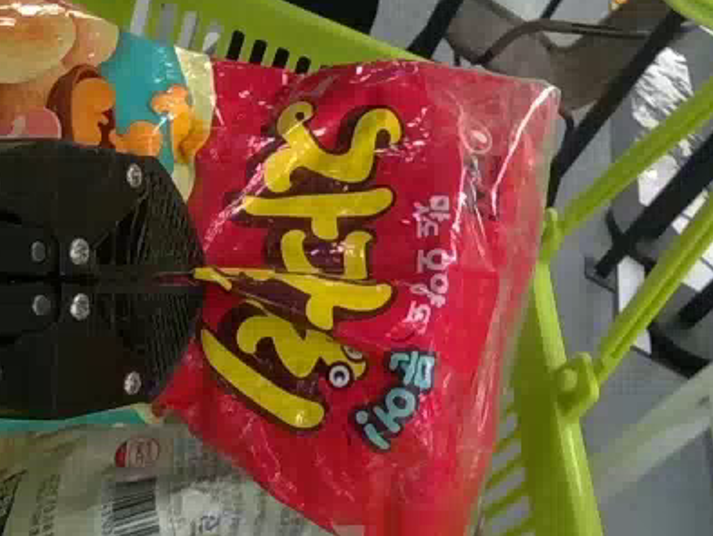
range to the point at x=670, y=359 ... 1.89 metres.
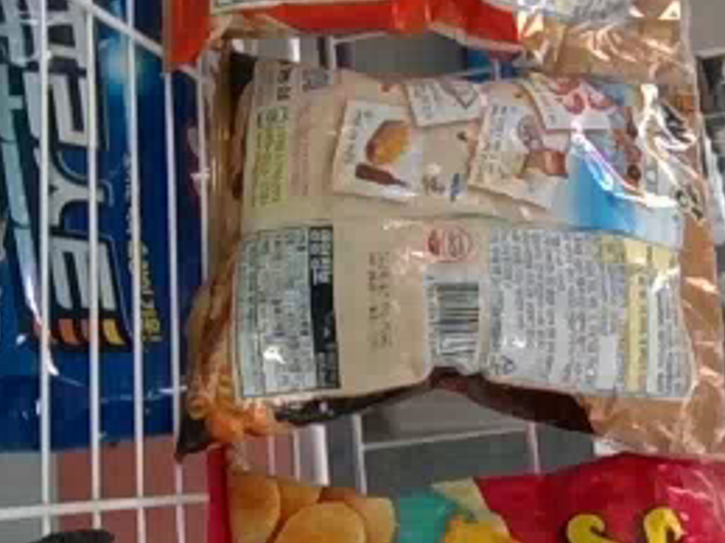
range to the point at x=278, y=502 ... 0.39 metres.
